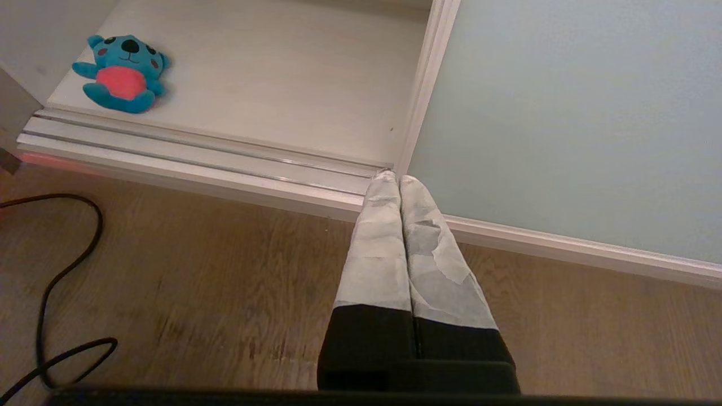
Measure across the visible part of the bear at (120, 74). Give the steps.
Actual size ≈ 15.6 cm
Opposite edges: (102, 106), (141, 41)
Size in pixels = sqrt((141 - 102)^2 + (106 - 41)^2) = 76 px
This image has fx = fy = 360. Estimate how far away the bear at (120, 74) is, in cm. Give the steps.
Depth = focal length * actual size / size in pixels = 360 * 15.6 / 76 = 73.9 cm
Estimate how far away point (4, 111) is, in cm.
68.6
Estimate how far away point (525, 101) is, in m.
0.41
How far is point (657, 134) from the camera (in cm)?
42.9
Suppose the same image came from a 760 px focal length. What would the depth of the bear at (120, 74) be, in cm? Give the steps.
Depth = focal length * actual size / size in pixels = 760 * 15.6 / 76 = 156.0 cm
